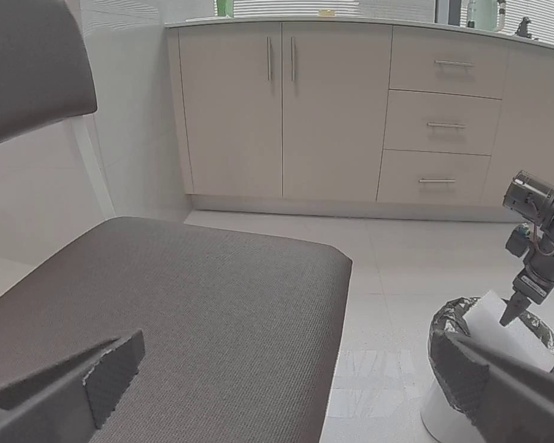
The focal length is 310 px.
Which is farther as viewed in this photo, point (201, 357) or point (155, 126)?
point (155, 126)

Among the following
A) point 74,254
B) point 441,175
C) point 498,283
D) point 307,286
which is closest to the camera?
point 307,286

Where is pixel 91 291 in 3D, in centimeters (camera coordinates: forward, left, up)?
(30.1, 19.7, -7.8)

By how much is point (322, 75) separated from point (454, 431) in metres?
1.044

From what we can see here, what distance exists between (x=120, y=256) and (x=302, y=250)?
0.222m

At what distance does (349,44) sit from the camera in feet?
2.982

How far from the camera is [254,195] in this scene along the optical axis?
4.088 ft

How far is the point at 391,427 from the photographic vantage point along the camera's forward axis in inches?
22.45

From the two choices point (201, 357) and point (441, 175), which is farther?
point (441, 175)

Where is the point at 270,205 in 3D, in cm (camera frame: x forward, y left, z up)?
(130.2, 2.9, 6.6)

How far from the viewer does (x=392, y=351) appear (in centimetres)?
73.9

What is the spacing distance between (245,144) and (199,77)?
299 mm

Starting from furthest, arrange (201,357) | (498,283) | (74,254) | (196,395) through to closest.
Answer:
(498,283) > (74,254) > (201,357) > (196,395)

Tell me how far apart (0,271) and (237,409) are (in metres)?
1.224

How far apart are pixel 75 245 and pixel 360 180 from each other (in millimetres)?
999

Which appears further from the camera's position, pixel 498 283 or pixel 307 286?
pixel 498 283

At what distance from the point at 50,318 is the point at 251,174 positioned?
0.987 m

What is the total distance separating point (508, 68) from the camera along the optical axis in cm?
85.8

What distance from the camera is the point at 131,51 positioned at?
0.763 meters

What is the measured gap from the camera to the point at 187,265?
344 millimetres

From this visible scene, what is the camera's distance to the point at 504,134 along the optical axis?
982 millimetres

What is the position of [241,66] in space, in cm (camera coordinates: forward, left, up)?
(98.6, 12.5, 53.3)

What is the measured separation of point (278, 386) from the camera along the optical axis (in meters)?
0.220
